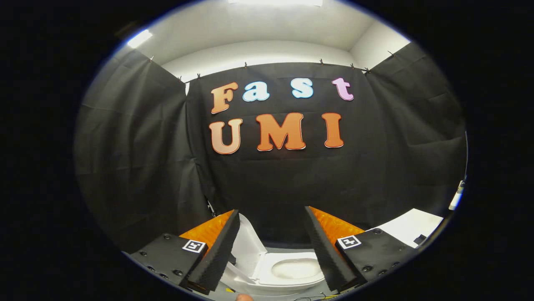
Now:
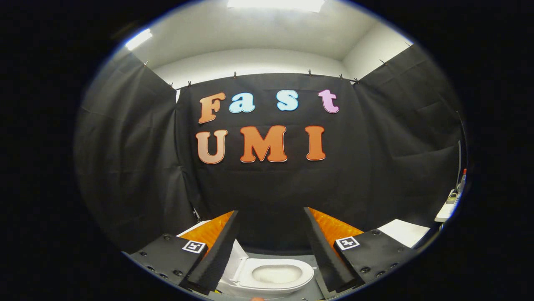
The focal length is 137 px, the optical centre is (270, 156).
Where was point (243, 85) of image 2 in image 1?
[255, 75]
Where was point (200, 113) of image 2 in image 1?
[212, 103]
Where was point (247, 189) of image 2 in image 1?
[265, 179]
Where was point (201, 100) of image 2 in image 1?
[212, 91]
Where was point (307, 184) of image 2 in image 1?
[326, 172]
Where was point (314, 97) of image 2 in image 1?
[328, 84]
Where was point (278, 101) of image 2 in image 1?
[293, 89]
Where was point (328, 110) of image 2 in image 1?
[343, 97]
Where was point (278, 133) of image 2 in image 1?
[296, 120]
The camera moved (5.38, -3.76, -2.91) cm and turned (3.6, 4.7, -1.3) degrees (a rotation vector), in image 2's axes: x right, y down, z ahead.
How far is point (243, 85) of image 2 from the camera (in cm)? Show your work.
Match in image 1: (255, 75)
Lens distortion: too large to triangulate
Depth ~ 123.3 cm
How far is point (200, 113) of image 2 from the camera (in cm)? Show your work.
Match in image 1: (212, 103)
Lens distortion: too large to triangulate
Depth ~ 120.6 cm
